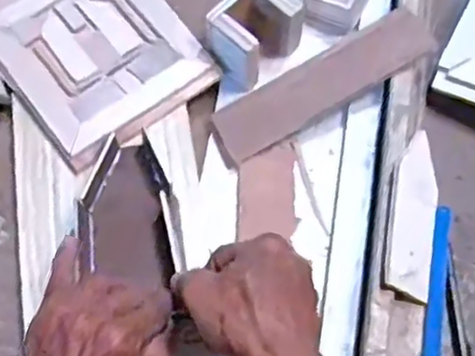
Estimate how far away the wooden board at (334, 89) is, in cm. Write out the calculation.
Edges: (220, 142), (425, 23)
True span ≈ 19.9 cm
Apparent span = √((425 − 220)² + (142 − 23)²) = 237 px
Focal length ≈ 650 px
Distance = focal length × true span ÷ apparent span = 650 × 19.9 ÷ 237 = 54.6 cm
